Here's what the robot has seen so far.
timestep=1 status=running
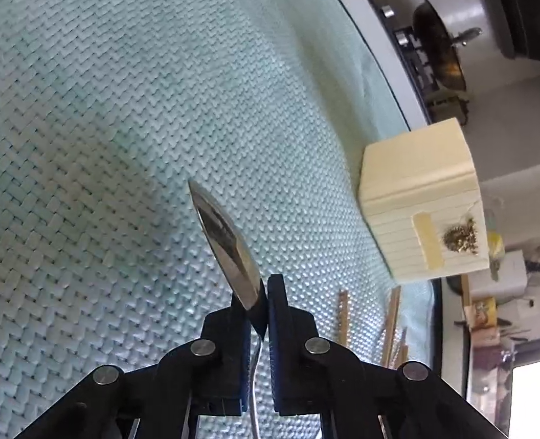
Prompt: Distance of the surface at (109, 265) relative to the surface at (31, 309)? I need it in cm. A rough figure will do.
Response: roughly 3 cm

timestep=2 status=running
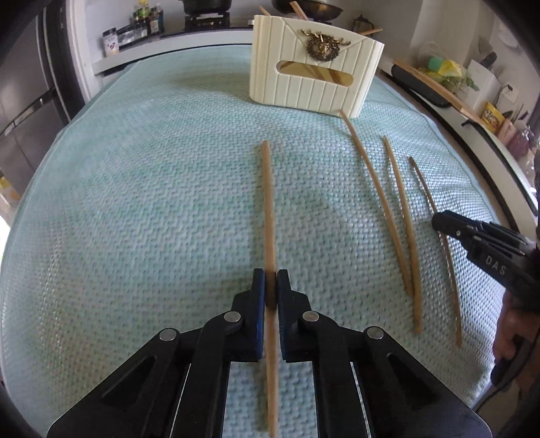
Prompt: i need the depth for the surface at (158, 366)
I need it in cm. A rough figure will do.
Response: roughly 5 cm

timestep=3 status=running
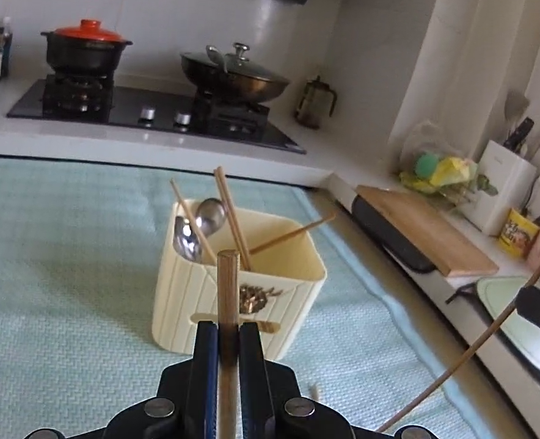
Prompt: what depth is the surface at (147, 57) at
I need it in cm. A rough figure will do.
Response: roughly 116 cm

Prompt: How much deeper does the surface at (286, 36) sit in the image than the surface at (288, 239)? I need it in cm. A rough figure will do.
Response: roughly 84 cm

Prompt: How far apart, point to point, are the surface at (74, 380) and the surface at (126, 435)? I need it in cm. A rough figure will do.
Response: roughly 31 cm

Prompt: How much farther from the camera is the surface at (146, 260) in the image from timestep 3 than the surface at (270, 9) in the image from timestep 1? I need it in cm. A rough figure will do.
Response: 25 cm

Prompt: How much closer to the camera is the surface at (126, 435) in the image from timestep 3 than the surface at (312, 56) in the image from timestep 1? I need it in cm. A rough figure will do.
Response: 25 cm

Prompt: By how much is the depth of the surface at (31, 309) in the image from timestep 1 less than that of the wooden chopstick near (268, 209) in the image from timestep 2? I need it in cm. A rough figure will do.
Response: 8 cm

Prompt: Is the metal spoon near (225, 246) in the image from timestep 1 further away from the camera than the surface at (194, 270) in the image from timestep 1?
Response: no

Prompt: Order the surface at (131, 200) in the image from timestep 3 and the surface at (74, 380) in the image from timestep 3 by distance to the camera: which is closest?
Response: the surface at (74, 380) in the image from timestep 3

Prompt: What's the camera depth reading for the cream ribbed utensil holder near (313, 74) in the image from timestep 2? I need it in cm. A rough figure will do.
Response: roughly 21 cm

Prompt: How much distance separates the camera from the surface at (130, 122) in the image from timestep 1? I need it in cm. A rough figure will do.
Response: roughly 12 cm

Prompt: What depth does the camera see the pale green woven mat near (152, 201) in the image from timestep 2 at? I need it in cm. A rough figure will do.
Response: roughly 15 cm

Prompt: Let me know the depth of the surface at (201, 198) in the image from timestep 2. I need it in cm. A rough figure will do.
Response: roughly 16 cm

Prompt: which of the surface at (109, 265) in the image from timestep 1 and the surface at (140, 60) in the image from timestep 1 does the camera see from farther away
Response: the surface at (140, 60) in the image from timestep 1

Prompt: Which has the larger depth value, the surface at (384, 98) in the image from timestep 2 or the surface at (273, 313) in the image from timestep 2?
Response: the surface at (384, 98) in the image from timestep 2

